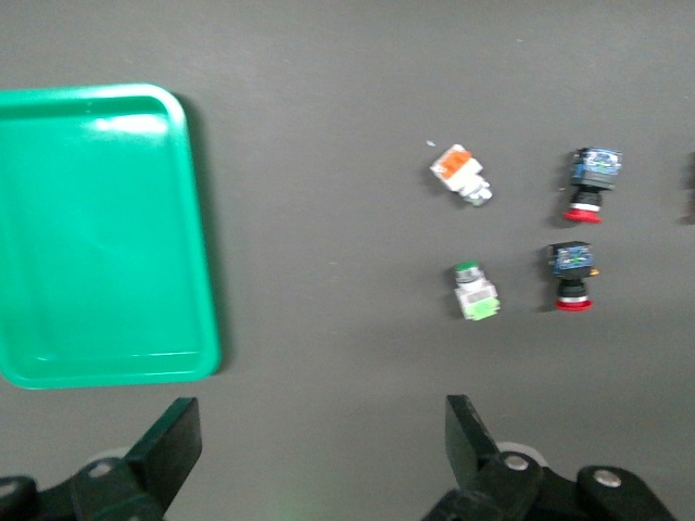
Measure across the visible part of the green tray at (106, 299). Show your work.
Real size ≈ 33.2 cm
Edges: (95, 87), (111, 384)
Size in pixels = √((111 - 95)² + (384 - 87)²) = 297 px
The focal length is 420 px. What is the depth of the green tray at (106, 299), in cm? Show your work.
Depth = focal length · real size / size in pixels = 420 · 33.2 / 297 = 46.9 cm
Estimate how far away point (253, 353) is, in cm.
51.6
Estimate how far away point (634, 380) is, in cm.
52.3
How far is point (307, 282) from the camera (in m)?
0.495
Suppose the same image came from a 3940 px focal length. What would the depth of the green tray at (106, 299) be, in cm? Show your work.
Depth = focal length · real size / size in pixels = 3940 · 33.2 / 297 = 440.4 cm
